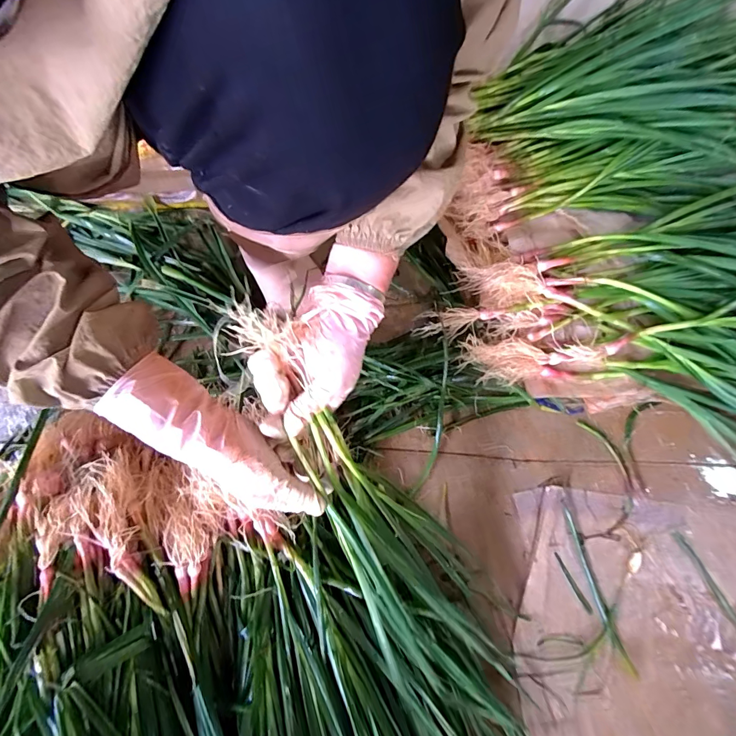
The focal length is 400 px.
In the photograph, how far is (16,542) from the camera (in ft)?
1.426

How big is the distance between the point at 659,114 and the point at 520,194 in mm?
231

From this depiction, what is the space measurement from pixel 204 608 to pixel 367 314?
0.373 meters

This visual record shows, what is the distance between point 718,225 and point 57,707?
38.93 inches

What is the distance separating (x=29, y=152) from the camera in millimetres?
184

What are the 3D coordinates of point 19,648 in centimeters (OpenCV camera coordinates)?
(-33.4, 26.9, 38.7)

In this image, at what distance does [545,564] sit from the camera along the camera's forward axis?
545mm

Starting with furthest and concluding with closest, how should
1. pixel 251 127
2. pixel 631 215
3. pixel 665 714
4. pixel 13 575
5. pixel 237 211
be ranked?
pixel 631 215 > pixel 665 714 > pixel 13 575 > pixel 237 211 > pixel 251 127

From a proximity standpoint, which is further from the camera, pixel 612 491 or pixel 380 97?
pixel 612 491

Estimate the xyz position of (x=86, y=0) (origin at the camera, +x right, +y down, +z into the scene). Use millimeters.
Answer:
(-95, -124, 136)

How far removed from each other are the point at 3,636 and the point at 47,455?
0.187 m

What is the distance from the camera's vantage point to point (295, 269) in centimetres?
56.2

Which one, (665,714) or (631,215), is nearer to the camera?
(665,714)

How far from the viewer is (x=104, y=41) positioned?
144 millimetres

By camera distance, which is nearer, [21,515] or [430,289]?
[21,515]

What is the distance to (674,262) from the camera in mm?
551

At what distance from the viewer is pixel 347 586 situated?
0.451 m

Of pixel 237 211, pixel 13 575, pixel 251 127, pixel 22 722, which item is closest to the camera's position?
pixel 251 127

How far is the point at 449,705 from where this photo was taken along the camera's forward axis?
47.8cm

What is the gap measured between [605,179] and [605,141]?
2.49 inches

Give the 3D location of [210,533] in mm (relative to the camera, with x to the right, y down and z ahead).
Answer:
(-179, 187, 456)

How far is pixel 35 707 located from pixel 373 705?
0.322 metres

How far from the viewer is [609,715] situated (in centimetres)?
50.2
